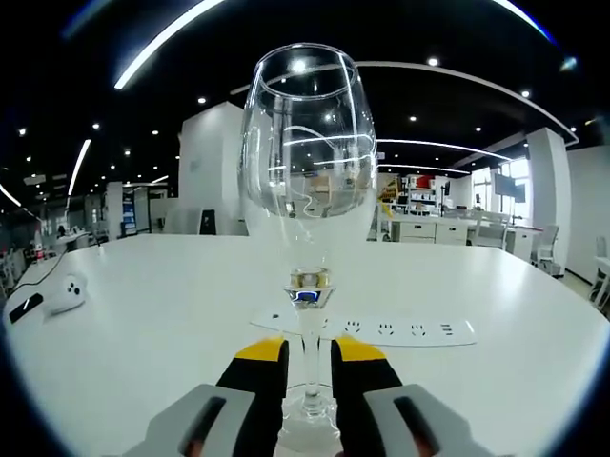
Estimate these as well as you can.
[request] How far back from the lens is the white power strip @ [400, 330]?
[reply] About 0.23 m.
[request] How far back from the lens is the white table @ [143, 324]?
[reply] About 0.22 m.
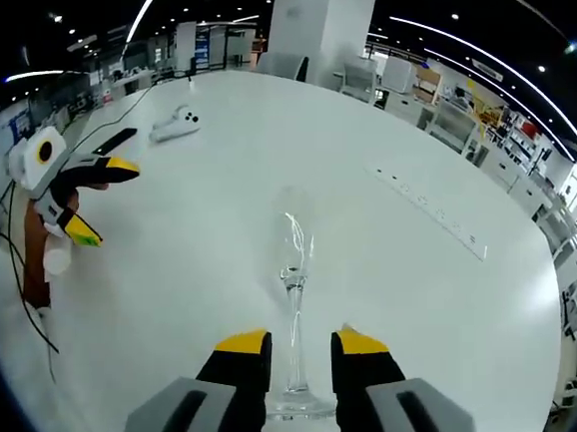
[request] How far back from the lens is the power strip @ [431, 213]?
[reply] About 0.33 m.
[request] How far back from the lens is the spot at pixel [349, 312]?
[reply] About 0.20 m.
